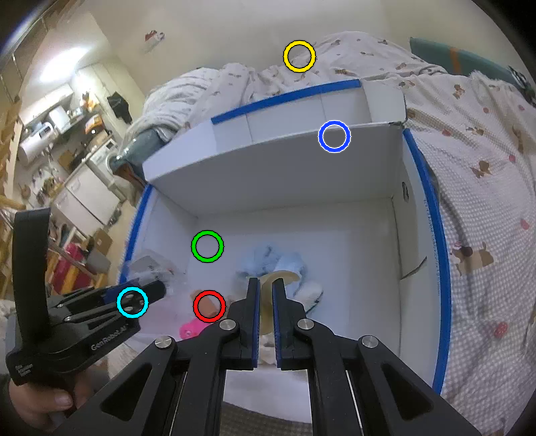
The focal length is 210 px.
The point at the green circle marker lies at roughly 334mm from the camera.
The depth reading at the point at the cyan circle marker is 137mm.
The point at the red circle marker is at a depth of 269mm.
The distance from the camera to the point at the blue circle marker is 170mm.
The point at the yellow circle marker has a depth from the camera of 868mm.
